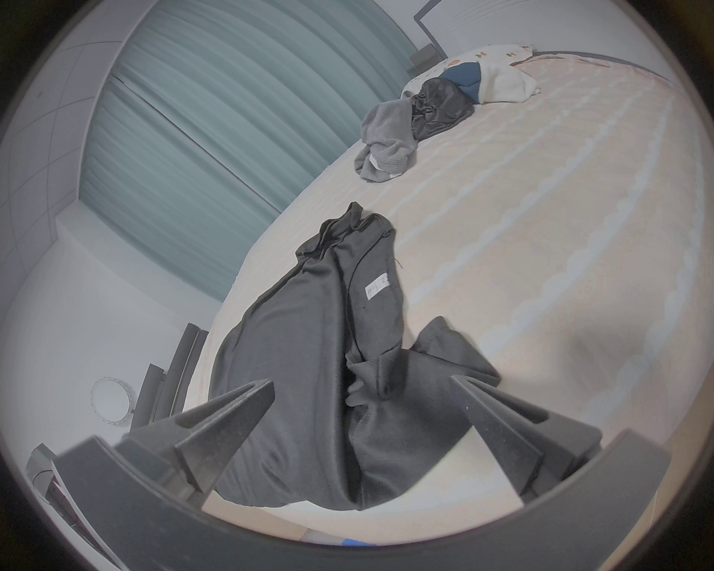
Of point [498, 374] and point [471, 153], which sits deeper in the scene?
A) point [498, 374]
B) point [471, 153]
B) point [471, 153]

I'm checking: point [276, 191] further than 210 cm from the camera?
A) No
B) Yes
A) No

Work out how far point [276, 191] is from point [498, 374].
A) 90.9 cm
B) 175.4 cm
B) 175.4 cm

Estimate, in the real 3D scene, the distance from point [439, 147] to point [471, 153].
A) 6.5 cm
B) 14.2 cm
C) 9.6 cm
C) 9.6 cm

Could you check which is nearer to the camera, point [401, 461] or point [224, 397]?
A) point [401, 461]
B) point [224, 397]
B) point [224, 397]

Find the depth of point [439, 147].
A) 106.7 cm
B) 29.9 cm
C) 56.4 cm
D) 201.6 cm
B) 29.9 cm

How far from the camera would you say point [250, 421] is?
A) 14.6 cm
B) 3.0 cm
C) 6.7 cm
C) 6.7 cm

